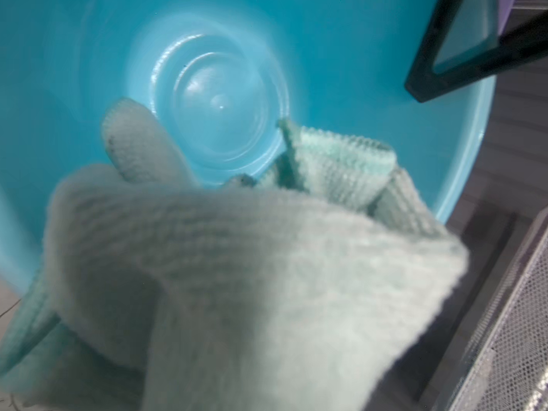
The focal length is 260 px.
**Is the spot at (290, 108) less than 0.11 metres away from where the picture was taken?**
no

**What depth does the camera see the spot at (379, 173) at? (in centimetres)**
Approximately 5.9 centimetres.

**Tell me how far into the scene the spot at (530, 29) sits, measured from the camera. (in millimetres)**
It's 92 millimetres away.

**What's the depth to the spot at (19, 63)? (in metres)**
0.079 metres, roughly.

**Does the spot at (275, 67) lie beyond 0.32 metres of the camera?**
no

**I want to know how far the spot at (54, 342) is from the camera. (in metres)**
Close to 0.064 metres.

